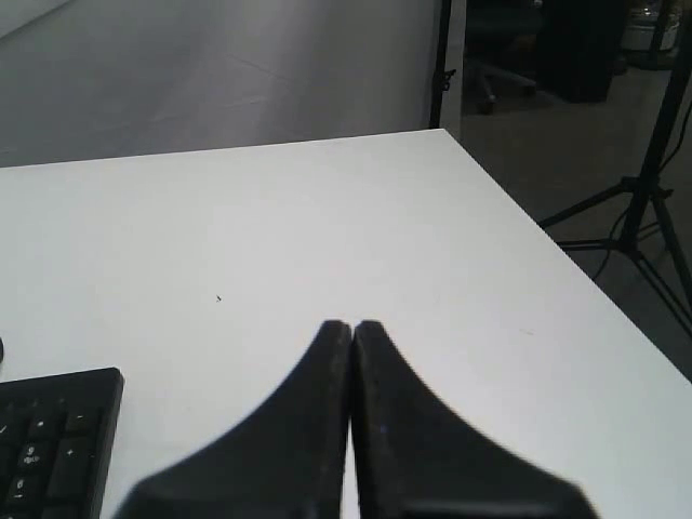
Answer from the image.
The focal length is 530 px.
the keyboard at (58, 418) lateral position vs fingertips (cm)	left by 16.1
remaining stroke from the jaw tips to the keyboard at (58, 418) (cm)	14.9
wrist image vertical delta from the gripper's centerline to the keyboard at (58, 418) (cm)	down by 12.8
